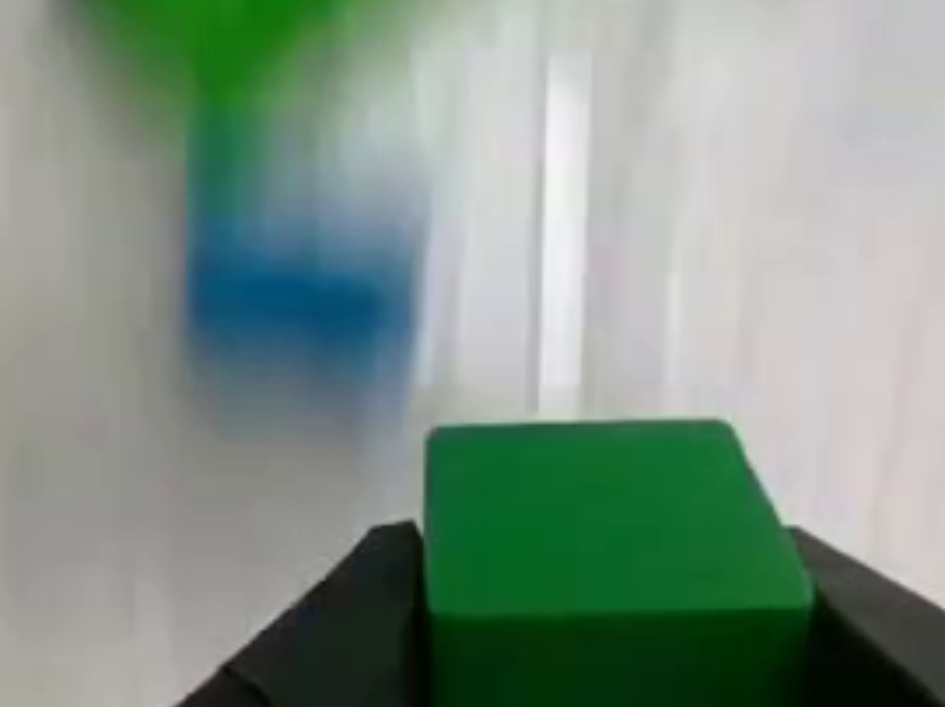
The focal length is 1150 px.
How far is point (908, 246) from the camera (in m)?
0.210
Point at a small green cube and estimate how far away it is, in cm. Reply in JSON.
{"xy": [614, 642], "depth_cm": 8.6}
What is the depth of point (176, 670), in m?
0.188
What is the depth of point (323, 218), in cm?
19.3
